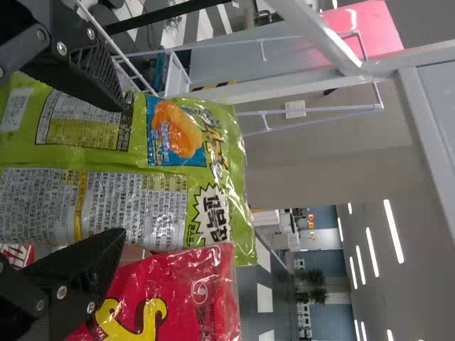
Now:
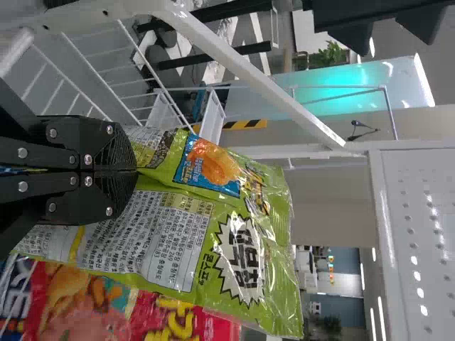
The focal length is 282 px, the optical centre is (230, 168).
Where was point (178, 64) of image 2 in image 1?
[129, 26]
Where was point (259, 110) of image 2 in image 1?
[227, 72]
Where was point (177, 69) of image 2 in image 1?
[129, 32]
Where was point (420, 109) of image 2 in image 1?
[394, 53]
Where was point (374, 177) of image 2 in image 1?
[412, 105]
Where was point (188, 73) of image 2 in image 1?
[143, 37]
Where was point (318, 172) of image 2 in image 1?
[296, 131]
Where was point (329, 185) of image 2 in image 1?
[309, 143]
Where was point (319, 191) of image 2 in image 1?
[299, 151]
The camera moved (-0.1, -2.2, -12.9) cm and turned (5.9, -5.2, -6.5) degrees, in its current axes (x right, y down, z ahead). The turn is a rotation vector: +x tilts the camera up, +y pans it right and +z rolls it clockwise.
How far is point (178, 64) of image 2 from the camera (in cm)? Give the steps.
In image 1: (129, 26)
Lens distortion: small
Corrected for the turn = (129, 26) rotated by (-5.9, 5.2, 6.5) degrees = (175, 55)
Shift in y = 55 − 64 = -9 px, too small to triangulate
Depth by eye ≈ 209.2 cm
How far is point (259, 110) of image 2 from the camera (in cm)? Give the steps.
In image 1: (227, 72)
Lens distortion: small
Corrected for the turn = (227, 72) rotated by (-5.9, 5.2, 6.5) degrees = (261, 105)
Shift in y = 105 − 110 = -5 px, too small to triangulate
Depth by eye ≈ 217.8 cm
